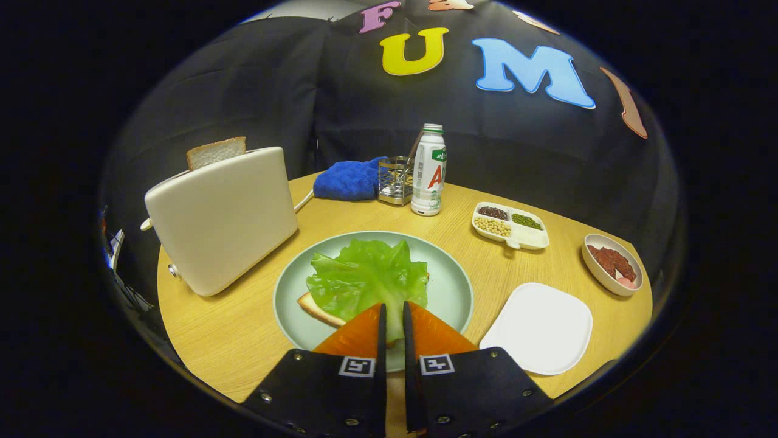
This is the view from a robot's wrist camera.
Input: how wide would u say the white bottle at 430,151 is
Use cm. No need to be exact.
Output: Approximately 6 cm
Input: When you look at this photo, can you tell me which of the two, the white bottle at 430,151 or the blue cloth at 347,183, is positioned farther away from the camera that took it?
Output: The blue cloth
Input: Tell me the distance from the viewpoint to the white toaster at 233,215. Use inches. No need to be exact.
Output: Approximately 7 in
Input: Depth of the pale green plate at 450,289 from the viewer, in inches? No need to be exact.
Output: Approximately 8 in
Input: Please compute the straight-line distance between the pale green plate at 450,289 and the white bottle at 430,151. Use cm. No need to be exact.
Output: Approximately 27 cm
